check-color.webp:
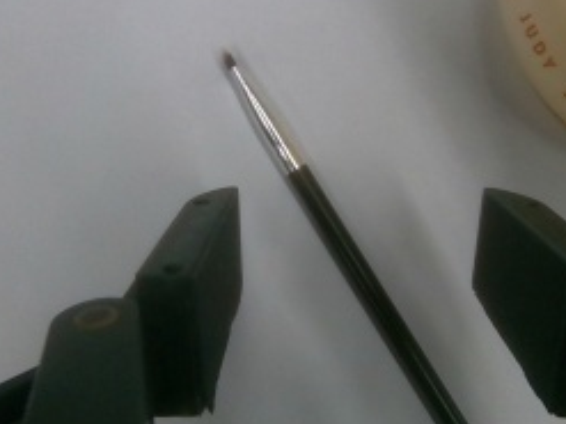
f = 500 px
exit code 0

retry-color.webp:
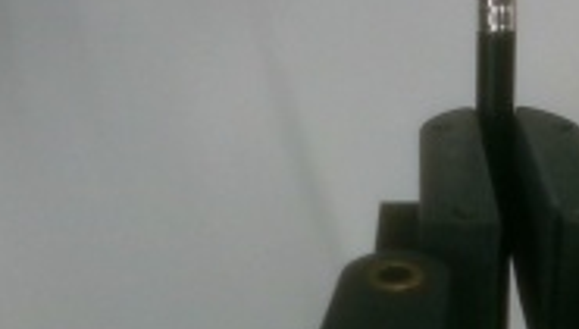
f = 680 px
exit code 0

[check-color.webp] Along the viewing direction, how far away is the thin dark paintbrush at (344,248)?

12.9 cm

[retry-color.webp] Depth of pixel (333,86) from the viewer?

24.3 cm

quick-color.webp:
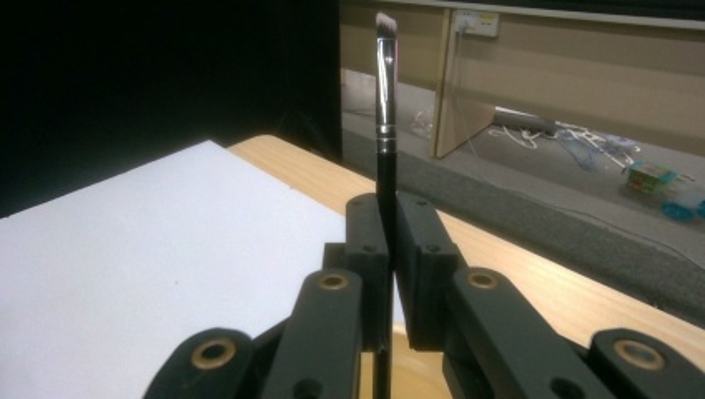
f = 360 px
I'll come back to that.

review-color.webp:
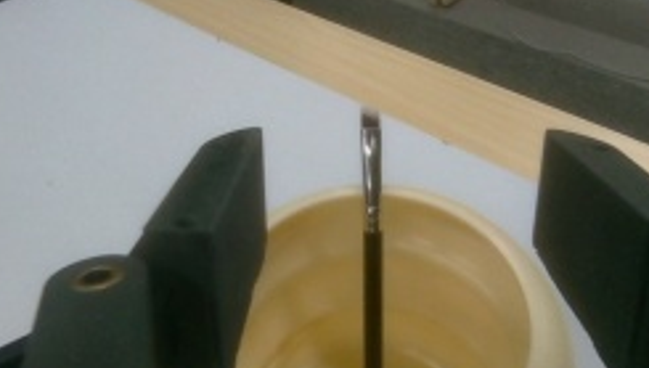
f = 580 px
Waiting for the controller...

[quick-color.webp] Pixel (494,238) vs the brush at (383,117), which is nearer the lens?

The brush at (383,117)

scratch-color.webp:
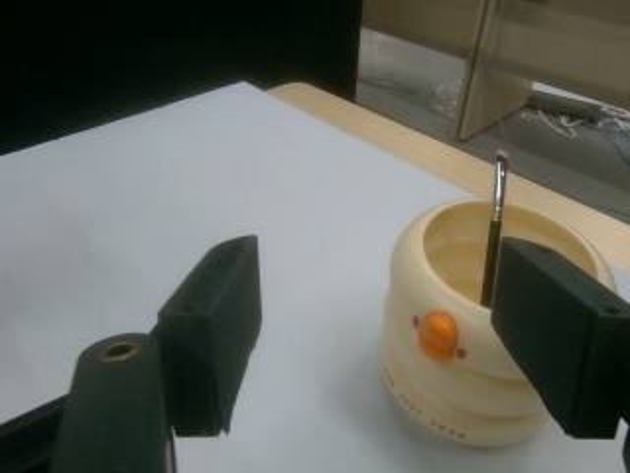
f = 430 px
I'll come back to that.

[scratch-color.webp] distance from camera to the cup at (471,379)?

18.2 cm

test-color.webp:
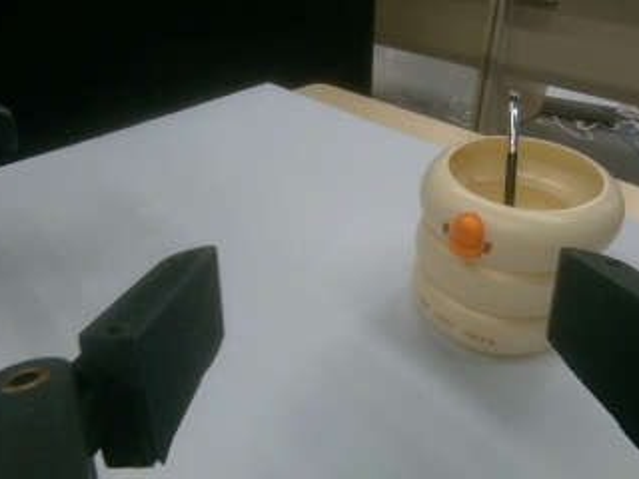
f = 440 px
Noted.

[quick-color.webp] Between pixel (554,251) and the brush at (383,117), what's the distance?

146.7 cm

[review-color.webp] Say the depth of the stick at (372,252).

16.9 cm

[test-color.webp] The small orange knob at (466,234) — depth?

20.0 cm

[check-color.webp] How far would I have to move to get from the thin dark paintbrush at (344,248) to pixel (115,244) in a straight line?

5.9 cm

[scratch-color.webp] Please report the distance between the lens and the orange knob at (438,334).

17.2 cm

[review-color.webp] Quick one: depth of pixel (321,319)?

22.0 cm

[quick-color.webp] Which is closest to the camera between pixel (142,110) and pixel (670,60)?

Pixel (142,110)

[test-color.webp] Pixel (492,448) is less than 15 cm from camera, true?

No

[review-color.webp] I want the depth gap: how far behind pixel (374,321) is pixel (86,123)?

19.6 cm

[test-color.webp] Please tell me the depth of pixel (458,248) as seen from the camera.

20.6 cm

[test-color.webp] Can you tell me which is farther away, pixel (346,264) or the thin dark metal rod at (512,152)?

Pixel (346,264)

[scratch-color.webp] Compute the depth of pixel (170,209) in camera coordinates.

38.2 cm

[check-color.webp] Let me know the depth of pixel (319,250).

13.0 cm

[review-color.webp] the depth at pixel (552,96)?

148.6 cm

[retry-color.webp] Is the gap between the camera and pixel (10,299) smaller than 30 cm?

Yes

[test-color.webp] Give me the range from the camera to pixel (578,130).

195.4 cm

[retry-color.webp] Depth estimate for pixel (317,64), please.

24.8 cm

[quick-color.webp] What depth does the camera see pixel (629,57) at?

115.6 cm

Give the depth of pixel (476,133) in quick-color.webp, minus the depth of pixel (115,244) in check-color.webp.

190.3 cm

